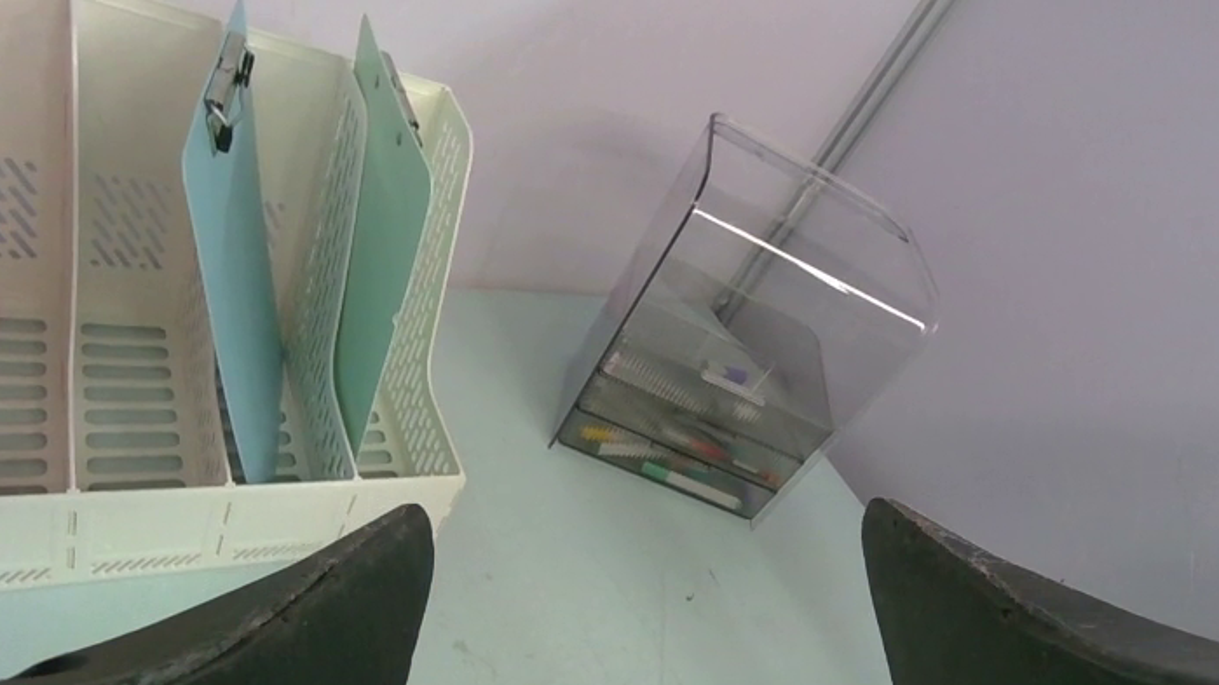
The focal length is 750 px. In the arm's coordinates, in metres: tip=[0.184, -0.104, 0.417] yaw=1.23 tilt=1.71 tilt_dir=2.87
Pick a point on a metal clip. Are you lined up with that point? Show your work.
Metal clip: pixel (232, 65)
Spot straight below the gripper: below the image
Gap right in the image ≈ -0.198 m
Gap up in the image ≈ 0.343 m
Image right, in the arm's axes = (cos(yaw), sin(yaw)) = (cos(1.23), sin(1.23)) = (0.334, 0.942)
Image up, in the arm's axes = (-sin(yaw), cos(yaw)) = (-0.942, 0.334)
Move = gap right · image right + gap up · image up = -0.198 · (0.334, 0.942) + 0.343 · (-0.942, 0.334) = (-0.389, -0.072) m
Target = tip + move = (0.184, -0.104) + (-0.389, -0.072) = (-0.205, -0.176) m
Length of the move = √((-0.389)² + (-0.072)²) = 0.396 m
Lined up (within 0.02 m)? 0.396 ≥ 0.02, so no
